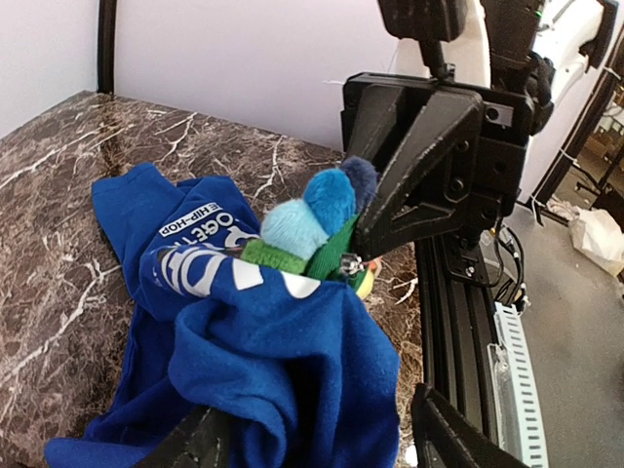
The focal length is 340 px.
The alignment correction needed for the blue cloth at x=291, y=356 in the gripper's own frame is one centimetre to the left and two centimetres up.
